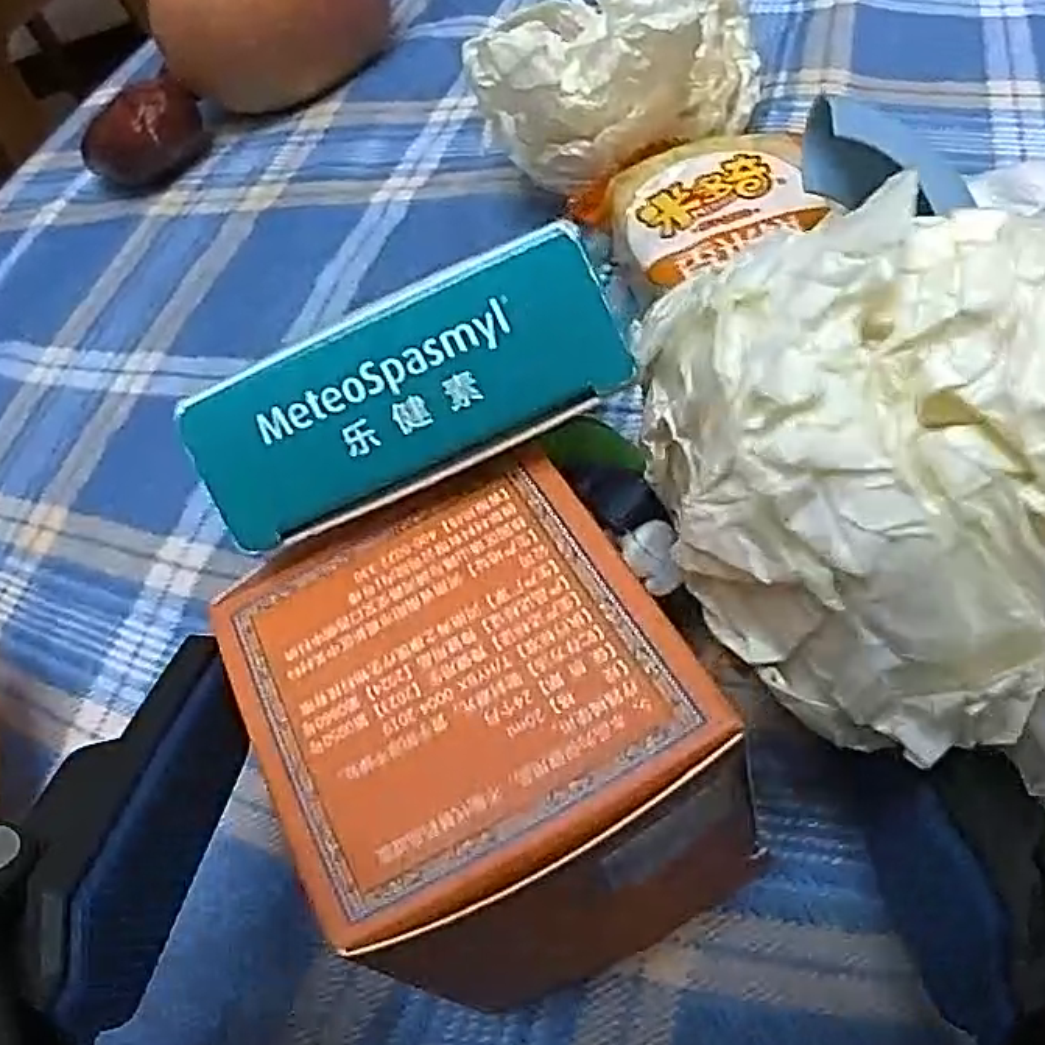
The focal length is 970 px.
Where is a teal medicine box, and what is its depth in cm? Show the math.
Position in the image: (415, 394)
Edge pixels: (200, 481), (609, 298)
Span in pixels = sqrt((609 - 200)^2 + (481 - 298)^2) = 448 px
Real span ≈ 4.8 cm
Distance = focal length * real span / span in pixels = 970 * 4.8 / 448 = 10.4 cm
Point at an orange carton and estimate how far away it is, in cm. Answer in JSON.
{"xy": [477, 737], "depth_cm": 8.7}
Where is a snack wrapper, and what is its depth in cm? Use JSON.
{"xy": [710, 215], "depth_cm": 16.4}
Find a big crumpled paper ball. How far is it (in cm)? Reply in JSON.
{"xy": [913, 488], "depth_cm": 7.0}
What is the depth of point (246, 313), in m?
0.22
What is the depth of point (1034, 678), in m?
0.07
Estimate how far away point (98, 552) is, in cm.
18.4
